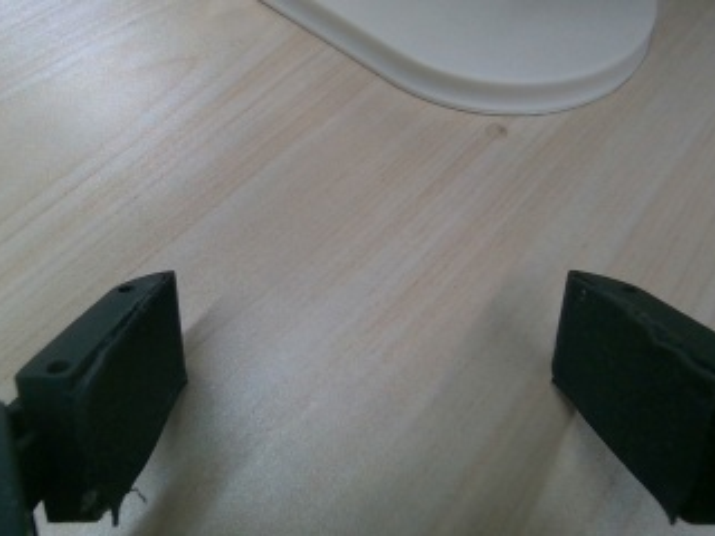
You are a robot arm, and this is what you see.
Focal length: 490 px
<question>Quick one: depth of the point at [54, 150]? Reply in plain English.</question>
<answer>From where the picture was taken, the point at [54, 150] is about 13.1 cm away.</answer>
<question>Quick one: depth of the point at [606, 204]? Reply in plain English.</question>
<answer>From where the picture was taken, the point at [606, 204] is about 12.9 cm away.</answer>
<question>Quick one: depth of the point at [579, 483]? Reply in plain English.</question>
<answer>From where the picture was taken, the point at [579, 483] is about 9.4 cm away.</answer>
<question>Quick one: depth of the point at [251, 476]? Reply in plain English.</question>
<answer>From where the picture was taken, the point at [251, 476] is about 9.2 cm away.</answer>
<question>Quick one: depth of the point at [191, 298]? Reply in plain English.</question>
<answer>From where the picture was taken, the point at [191, 298] is about 11.1 cm away.</answer>
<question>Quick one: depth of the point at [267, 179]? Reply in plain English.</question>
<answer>From where the picture was taken, the point at [267, 179] is about 13.0 cm away.</answer>
